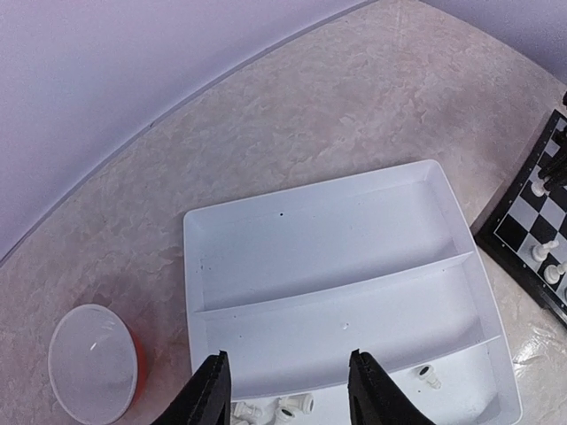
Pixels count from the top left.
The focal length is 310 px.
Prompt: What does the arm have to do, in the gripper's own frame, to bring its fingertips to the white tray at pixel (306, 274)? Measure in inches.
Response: Right: 0.8 inches, then down: 3.7 inches, then forward: 6.9 inches.

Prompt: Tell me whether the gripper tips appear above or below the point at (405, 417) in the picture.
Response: Above.

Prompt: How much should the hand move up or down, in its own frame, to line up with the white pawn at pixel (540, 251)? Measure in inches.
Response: Down: 2.0 inches.

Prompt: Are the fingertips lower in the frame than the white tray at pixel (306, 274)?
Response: Yes.

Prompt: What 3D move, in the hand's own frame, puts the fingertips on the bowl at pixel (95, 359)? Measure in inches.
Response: Left: 7.9 inches, then down: 6.6 inches, then forward: 4.2 inches.

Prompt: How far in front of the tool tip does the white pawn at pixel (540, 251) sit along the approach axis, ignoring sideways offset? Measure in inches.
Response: 5.2 inches.

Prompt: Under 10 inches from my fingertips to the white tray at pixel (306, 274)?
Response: Yes.

